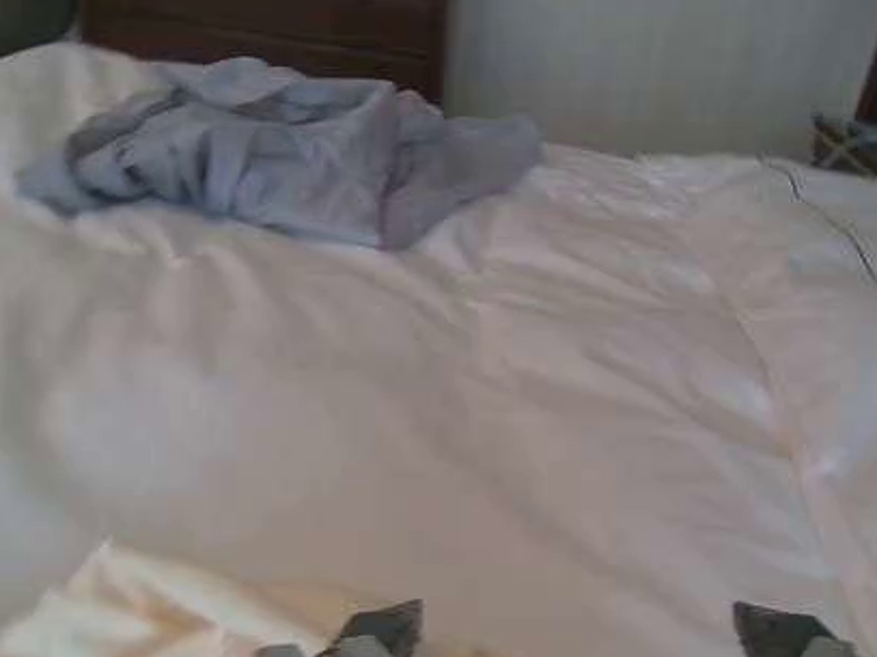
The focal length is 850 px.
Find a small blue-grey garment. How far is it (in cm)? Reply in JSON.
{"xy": [324, 158], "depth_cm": 93.1}
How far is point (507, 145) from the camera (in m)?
1.270
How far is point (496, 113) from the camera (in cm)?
322.8
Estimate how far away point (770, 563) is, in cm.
53.5
